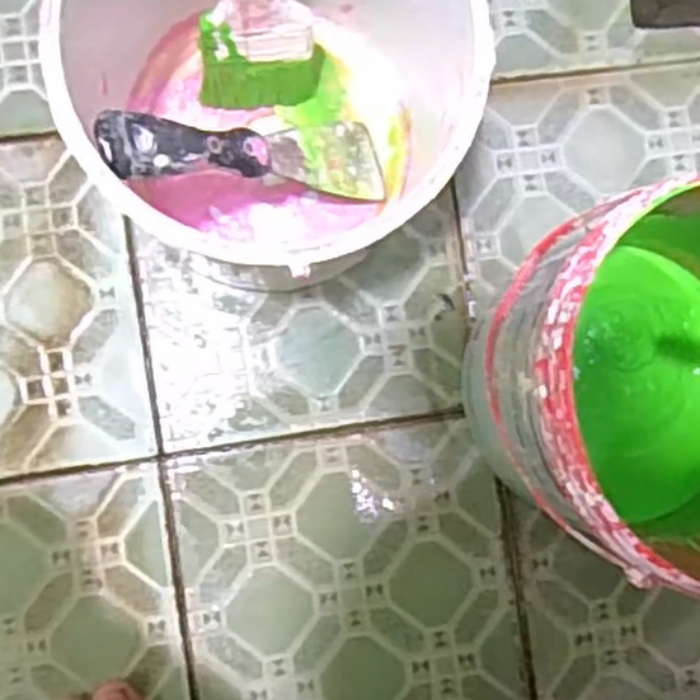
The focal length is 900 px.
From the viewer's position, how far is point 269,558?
21.61 inches

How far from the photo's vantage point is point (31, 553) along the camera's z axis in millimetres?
540

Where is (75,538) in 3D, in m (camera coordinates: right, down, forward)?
(-0.165, 0.113, 0.542)

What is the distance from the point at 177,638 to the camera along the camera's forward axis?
54.4 centimetres

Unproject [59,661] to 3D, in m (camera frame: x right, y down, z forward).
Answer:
(-0.175, 0.187, 0.541)

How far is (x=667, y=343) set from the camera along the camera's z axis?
1.817ft

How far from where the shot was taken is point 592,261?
1.228 ft

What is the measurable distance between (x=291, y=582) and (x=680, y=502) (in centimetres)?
24.4

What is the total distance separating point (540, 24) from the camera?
580 millimetres

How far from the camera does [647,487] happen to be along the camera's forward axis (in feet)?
1.825

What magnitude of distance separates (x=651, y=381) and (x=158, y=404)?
0.302m

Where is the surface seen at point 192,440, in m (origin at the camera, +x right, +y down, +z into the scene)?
(-0.096, 0.055, 0.550)

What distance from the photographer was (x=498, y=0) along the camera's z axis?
0.581m

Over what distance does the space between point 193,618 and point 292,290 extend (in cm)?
20.8

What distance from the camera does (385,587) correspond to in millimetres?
555

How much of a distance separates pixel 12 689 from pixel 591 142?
493mm

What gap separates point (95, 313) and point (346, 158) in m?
0.178

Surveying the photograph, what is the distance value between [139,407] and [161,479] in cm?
4.6
